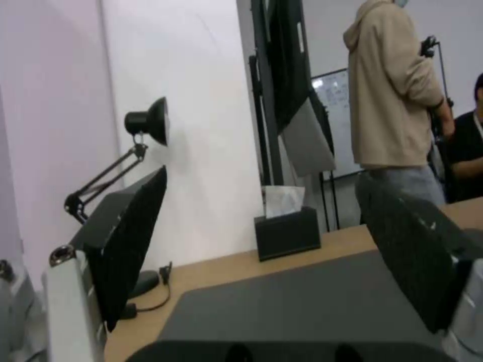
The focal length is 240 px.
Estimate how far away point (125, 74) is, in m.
0.982
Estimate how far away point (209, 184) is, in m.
0.964
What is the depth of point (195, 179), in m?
0.966
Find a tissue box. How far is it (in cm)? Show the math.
Position in the image: (289, 234)
Edge pixels: (256, 240), (318, 226)
Apparent size = sqrt((318 - 256)^2 + (240 - 226)^2) = 64 px
True size: about 19.2 cm
Distance = focal length * true size / apparent size = 240 * 19.2 / 64 = 72.0 cm
